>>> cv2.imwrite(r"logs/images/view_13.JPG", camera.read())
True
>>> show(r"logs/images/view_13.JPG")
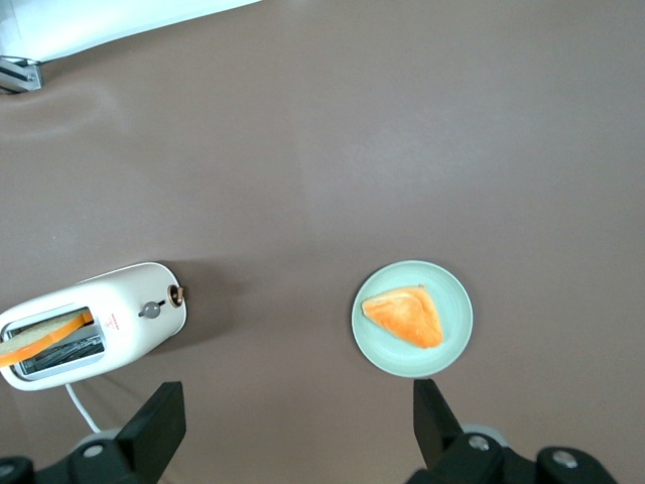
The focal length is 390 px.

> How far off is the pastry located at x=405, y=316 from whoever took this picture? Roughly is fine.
620 millimeters
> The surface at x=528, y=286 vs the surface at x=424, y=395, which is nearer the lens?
the surface at x=424, y=395
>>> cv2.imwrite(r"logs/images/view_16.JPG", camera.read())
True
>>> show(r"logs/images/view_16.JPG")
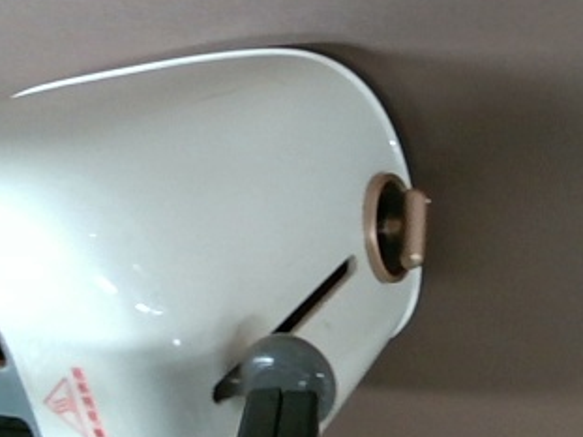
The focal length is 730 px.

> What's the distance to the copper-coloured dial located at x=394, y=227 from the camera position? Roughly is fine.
257 millimeters
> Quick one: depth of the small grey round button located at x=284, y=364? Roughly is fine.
166 millimeters
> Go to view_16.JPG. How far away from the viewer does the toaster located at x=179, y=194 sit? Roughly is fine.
189 millimeters
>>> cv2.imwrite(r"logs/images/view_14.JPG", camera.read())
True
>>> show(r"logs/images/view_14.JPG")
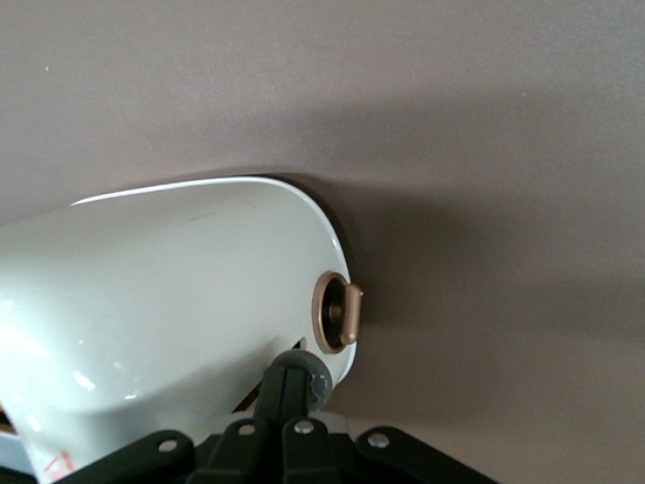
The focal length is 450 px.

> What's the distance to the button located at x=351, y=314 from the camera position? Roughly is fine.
217 millimeters
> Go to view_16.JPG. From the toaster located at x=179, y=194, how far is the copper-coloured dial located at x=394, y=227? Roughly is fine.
96 millimeters
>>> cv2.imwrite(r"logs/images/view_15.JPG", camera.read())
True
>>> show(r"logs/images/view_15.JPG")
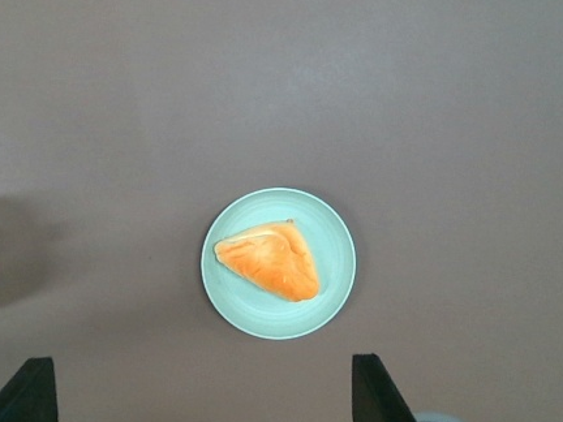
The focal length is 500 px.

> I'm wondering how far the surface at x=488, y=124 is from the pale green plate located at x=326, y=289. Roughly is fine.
305 millimeters
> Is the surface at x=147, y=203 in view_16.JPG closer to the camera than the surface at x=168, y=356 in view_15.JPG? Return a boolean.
true
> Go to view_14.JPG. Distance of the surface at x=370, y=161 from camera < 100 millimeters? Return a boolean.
false
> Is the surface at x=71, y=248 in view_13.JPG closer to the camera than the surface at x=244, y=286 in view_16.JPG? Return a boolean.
false
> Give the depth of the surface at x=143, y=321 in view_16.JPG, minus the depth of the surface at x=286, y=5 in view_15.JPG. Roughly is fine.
-464 millimeters
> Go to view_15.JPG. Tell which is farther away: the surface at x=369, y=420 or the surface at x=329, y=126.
the surface at x=329, y=126
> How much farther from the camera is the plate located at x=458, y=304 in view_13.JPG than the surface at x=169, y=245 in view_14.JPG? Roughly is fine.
488 millimeters
